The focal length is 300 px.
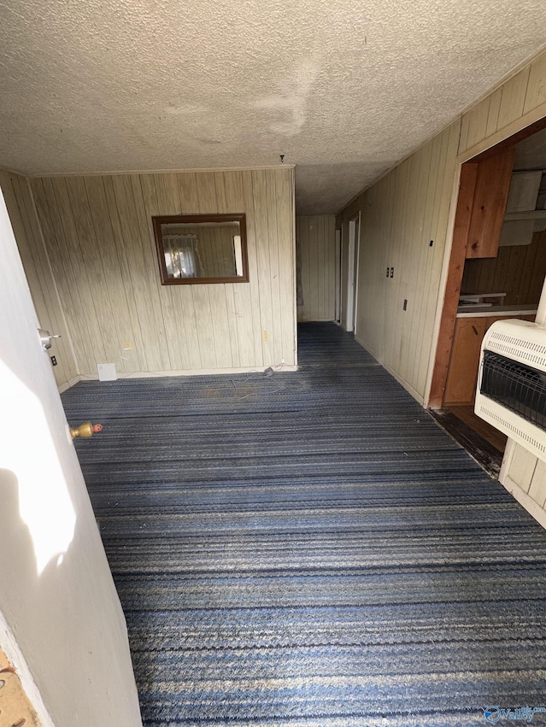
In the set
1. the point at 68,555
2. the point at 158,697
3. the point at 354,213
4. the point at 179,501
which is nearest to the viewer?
the point at 68,555

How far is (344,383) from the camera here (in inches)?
137

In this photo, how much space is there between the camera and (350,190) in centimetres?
439

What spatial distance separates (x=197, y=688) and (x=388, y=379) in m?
3.10

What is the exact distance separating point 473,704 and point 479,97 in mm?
3045

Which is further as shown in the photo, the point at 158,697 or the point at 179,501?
the point at 179,501

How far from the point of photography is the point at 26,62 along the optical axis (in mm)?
1502

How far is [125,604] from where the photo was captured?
4.14ft

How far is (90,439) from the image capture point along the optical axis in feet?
8.35

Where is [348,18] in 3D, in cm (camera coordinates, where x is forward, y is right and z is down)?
(128, 32, -148)

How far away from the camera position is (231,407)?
2996 mm

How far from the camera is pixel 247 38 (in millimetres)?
1376

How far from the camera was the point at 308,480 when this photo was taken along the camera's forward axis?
1953 millimetres

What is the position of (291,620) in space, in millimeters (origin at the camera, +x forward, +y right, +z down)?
(1183, 74, 1014)

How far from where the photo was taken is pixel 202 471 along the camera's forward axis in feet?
6.83

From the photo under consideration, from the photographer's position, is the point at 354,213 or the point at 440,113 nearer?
the point at 440,113

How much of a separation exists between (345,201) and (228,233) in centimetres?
268

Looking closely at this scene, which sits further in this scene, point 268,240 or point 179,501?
point 268,240

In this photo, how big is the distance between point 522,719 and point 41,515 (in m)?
1.48

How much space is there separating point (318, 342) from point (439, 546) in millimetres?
3915

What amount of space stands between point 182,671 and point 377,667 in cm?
68

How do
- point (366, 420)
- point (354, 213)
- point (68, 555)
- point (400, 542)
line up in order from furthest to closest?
point (354, 213) > point (366, 420) > point (400, 542) > point (68, 555)

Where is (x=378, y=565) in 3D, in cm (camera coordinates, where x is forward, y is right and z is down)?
(139, 49, 94)
